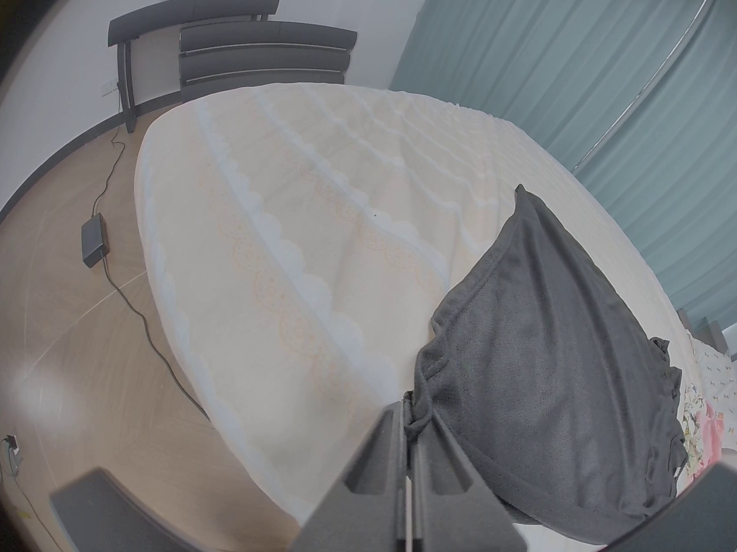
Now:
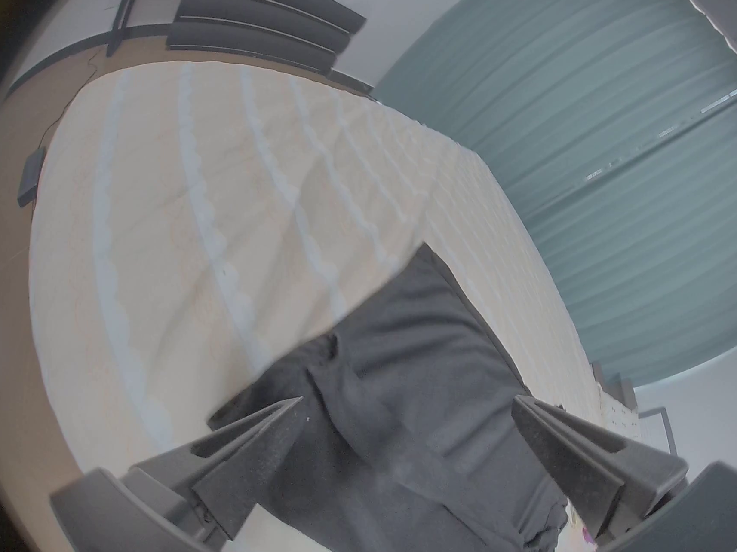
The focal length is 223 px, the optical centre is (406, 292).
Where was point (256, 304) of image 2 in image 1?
[409, 234]
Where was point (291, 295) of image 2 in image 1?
[432, 228]
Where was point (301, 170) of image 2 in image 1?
[393, 147]
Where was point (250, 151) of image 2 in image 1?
[348, 138]
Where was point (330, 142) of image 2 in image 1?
[400, 128]
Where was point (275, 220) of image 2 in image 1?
[395, 179]
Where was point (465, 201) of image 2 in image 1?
[519, 160]
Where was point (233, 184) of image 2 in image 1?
[349, 159]
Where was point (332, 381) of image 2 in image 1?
[488, 288]
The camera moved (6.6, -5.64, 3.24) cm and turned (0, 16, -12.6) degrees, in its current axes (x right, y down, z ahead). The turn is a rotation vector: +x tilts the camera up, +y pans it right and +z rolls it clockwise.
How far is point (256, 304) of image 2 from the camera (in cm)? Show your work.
Match in image 1: (409, 234)
Lens distortion: too large to triangulate
Estimated depth: about 13.2 cm
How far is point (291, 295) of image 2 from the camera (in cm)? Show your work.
Match in image 1: (432, 228)
Lens distortion: too large to triangulate
Estimated depth: about 15.2 cm
